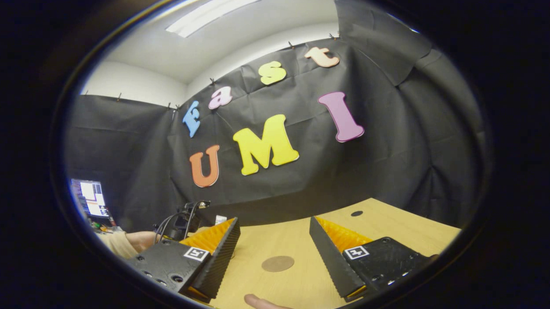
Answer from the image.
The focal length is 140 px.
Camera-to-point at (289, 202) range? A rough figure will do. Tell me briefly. 686 millimetres from the camera.
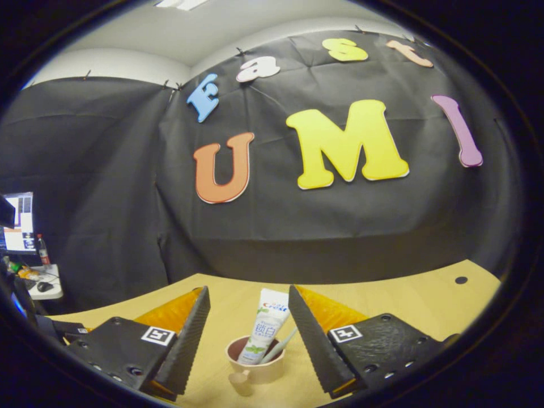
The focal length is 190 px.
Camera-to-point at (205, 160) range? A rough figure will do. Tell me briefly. 785 millimetres from the camera.
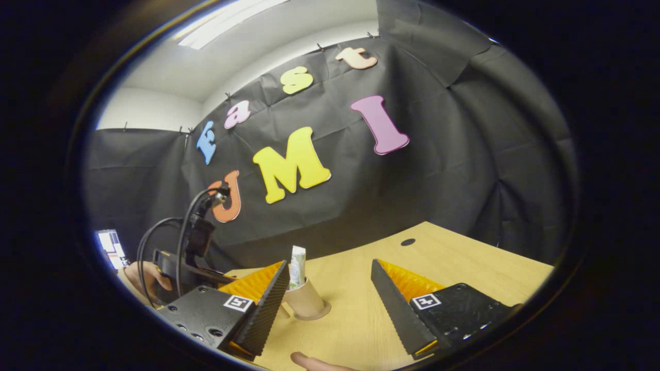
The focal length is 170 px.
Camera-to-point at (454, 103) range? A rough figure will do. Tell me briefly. 496 millimetres from the camera.
